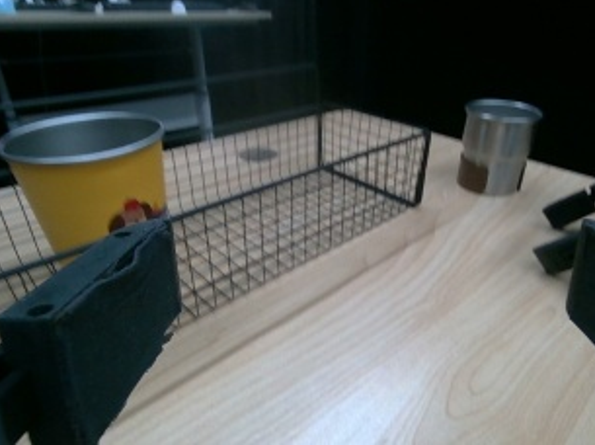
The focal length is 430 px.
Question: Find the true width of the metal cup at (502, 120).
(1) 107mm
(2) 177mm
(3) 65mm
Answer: 3

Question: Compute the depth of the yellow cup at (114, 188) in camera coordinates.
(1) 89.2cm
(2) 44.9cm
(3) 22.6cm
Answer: 3

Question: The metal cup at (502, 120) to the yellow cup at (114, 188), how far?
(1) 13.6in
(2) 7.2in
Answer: 1

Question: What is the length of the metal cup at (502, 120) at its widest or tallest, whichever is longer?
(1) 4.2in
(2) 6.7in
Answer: 1

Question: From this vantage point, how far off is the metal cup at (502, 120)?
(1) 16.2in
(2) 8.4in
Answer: 1

